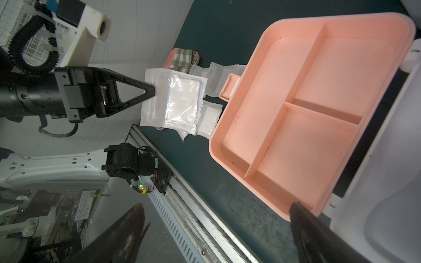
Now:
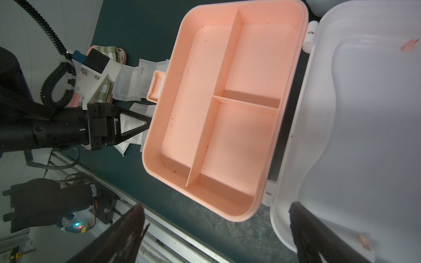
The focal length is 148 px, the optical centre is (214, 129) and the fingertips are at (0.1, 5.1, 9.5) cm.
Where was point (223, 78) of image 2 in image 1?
[296, 88]
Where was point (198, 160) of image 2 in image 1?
[258, 158]
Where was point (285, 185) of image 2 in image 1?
[352, 204]
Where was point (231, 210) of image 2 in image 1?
[284, 210]
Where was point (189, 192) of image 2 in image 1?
[247, 182]
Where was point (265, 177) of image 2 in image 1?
[330, 190]
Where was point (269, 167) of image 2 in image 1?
[336, 181]
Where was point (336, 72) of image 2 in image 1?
out of view
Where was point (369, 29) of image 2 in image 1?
out of view
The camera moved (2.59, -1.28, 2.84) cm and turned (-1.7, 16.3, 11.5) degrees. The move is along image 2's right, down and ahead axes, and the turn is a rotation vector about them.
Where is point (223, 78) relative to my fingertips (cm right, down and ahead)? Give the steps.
Match in image 1: (296, 88)
Lens distortion: small, but non-square pixels can throw off triangulation
Depth by eye ≈ 19.3 cm
Right of the camera ≈ 1.2 cm
Down from the camera ≈ -6.1 cm
From the fingertips = (right, down, depth) - fingertips = (1.2, -6.1, 19.3) - (0.1, 5.1, 9.5) = (1.1, -11.2, 9.8) cm
Between the fingers? no
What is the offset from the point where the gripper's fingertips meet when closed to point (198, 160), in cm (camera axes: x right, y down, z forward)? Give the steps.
Match in image 1: (258, 158)
Lens distortion: small
Without the rotation = (258, 158) rotated by (1.7, -16.3, -11.5) degrees = (219, 147)
Disparity in x = 219 - 198 = 21 px
Pixels from centre = 219 - 214 = 5 px
Depth = (focal length * move right - pixels from centre * move ahead) / disparity = (148 * 2.59 - 5 * 2.84) / 21 = (383.32 - 14.2) / 21 = 369.12 / 21 = 17.6 cm
Right of the camera ≈ -1.9 cm
Down from the camera ≈ 3.5 cm
From the fingertips = (right, down, depth) - fingertips = (-1.9, 3.5, 17.6) - (0.1, 5.1, 9.5) = (-2.0, -1.6, 8.1) cm
Between the fingers? no
